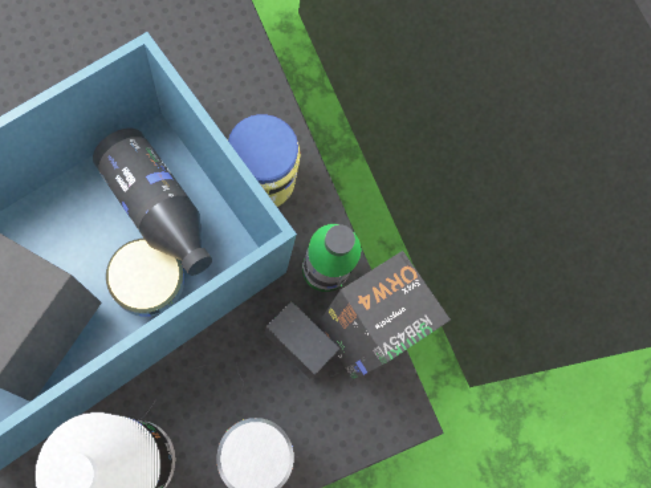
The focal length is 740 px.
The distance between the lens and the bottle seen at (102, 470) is 53 centimetres.
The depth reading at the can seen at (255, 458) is 71 centimetres.
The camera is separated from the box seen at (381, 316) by 65 centimetres.
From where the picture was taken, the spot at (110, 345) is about 82 centimetres away.
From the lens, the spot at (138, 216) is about 78 centimetres away.
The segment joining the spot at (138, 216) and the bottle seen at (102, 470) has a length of 32 centimetres.
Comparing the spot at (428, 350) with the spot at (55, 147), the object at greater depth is the spot at (428, 350).
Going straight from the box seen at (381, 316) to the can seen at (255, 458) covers 19 centimetres.
